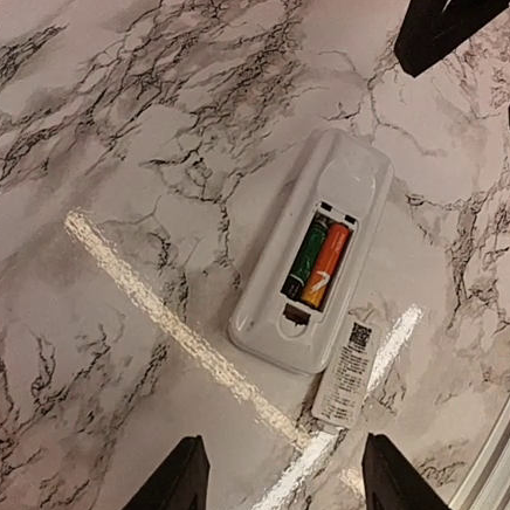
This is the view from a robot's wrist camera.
**If the white remote control swapped spots with whatever lies at the centre of the frame, would the white remote control head left or right?**
Left

**If you stood in front of the camera looking at it, would the white remote control be on your right?**
No

